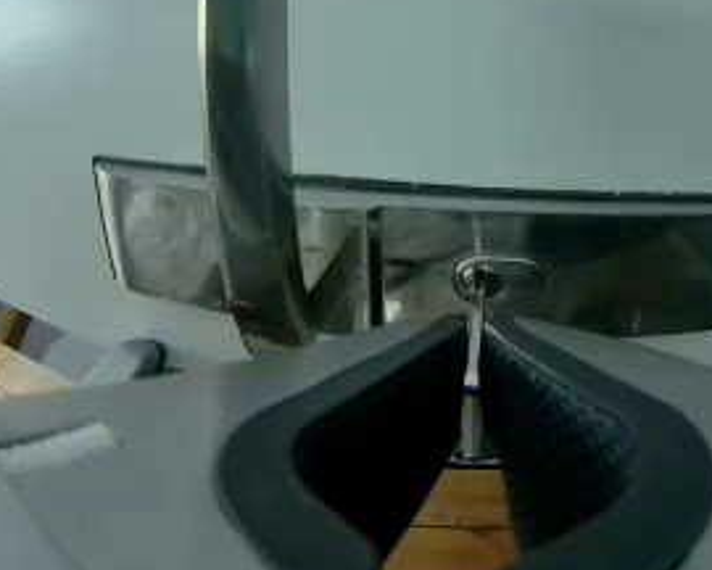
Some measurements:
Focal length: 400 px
range to the surface at <378, 109> ... 5.8 inches
the handle at <249, 117> depth ... 3.8 inches
camera depth of the lock plate at <626, 265> ... 6.0 inches
3D dist the lock plate at <626, 265> to the handle at <249, 117> ... 6.2 inches
